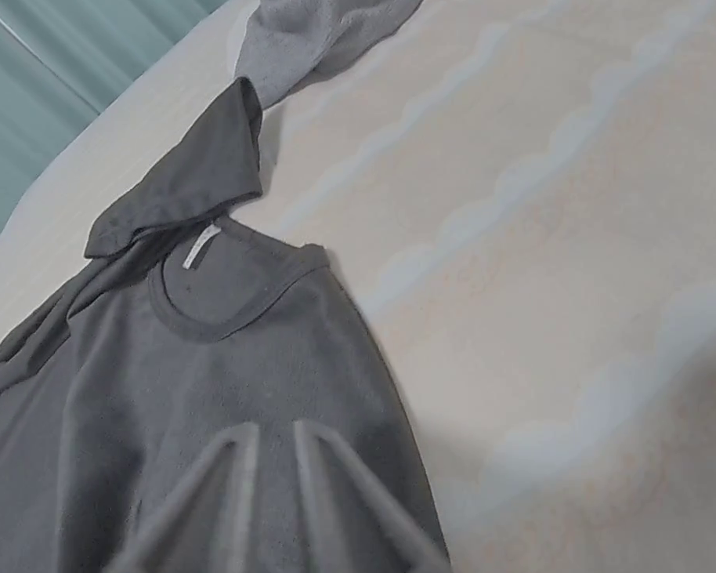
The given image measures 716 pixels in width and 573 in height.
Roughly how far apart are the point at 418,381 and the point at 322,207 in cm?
10.1

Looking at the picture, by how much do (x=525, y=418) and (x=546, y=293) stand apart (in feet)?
0.12

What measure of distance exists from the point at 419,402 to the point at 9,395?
33.8 centimetres

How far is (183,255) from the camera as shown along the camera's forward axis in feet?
0.77

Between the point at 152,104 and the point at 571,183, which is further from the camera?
the point at 152,104

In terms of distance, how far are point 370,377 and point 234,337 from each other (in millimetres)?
71

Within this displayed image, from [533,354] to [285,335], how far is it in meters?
0.09

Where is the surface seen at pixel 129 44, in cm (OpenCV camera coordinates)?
(-81.1, -87.6, 115.1)

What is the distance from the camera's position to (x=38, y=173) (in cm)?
136.2

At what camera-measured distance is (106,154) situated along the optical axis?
566 millimetres

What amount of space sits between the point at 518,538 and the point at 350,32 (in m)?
0.28

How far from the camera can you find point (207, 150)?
0.23 meters

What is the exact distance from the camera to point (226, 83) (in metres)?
0.40

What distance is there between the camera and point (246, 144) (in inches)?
8.91

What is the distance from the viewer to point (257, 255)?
0.20 meters

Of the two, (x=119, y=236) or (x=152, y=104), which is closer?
(x=119, y=236)

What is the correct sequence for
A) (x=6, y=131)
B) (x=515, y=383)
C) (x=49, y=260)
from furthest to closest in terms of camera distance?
(x=6, y=131)
(x=49, y=260)
(x=515, y=383)

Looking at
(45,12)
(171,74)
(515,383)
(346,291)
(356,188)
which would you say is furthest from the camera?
(45,12)

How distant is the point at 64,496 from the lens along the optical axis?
5.59 inches

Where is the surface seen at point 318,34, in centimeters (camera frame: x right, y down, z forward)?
(-2.1, -17.2, 24.6)

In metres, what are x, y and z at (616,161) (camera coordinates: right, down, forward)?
(0.092, -0.039, 0.129)

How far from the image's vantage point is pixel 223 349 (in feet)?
0.57

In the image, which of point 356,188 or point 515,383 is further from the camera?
point 356,188
